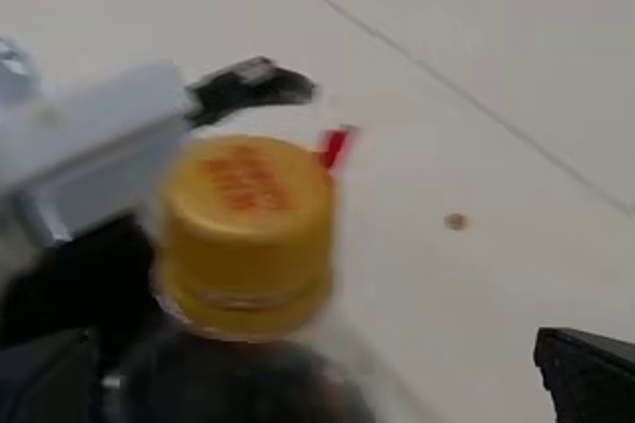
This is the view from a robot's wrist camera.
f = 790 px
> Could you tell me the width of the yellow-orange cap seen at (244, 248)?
28 mm
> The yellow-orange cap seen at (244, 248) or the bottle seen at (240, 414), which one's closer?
The yellow-orange cap
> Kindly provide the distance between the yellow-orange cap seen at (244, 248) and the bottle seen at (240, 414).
38 mm
